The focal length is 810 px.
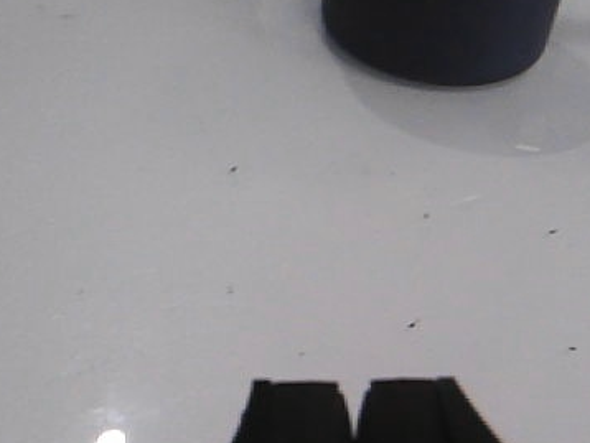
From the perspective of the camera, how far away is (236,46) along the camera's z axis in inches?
21.34

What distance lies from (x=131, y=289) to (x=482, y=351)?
158mm

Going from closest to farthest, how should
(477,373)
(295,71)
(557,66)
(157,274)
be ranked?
1. (477,373)
2. (157,274)
3. (295,71)
4. (557,66)

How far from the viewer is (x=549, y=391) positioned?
0.34 meters

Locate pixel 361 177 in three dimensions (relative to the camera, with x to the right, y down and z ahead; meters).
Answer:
(0.037, -0.024, 0.443)

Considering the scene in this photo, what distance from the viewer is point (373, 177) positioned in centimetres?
44.4

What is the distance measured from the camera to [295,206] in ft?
1.37

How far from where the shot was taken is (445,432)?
10.3cm

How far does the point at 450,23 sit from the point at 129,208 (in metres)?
0.23

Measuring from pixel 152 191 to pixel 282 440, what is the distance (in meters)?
0.33

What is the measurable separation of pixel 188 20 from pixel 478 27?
20.0cm

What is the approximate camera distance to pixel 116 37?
1.767 feet

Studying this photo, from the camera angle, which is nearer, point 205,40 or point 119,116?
point 119,116

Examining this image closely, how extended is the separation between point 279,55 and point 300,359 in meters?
0.26

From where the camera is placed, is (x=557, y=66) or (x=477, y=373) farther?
(x=557, y=66)

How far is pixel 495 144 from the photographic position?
480mm

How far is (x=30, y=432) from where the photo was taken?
30.7 centimetres

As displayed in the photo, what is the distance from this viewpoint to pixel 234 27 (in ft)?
1.85

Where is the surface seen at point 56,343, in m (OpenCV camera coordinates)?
(-0.097, 0.050, 0.340)

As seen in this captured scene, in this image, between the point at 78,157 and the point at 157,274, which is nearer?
the point at 157,274

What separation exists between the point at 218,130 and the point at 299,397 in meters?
0.37

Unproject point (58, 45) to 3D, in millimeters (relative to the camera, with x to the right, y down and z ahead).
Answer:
(-149, -112, 525)

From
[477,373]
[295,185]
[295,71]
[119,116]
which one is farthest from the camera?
[295,71]
